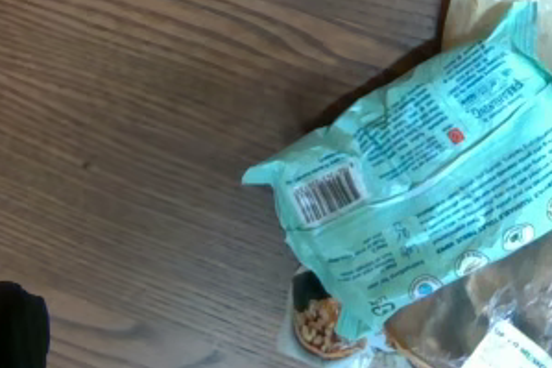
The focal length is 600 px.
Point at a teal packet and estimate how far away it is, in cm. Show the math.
Location: (464, 159)
Edge pixels: (385, 88), (492, 261)
Apparent size = sqrt((492 - 385)^2 + (261 - 88)^2) = 203 px
True size: about 7.3 cm
Distance from the camera = focal length * true size / apparent size = 600 * 7.3 / 203 = 21.6 cm
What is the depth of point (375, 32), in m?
0.254
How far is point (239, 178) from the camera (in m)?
0.270
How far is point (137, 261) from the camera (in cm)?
28.2
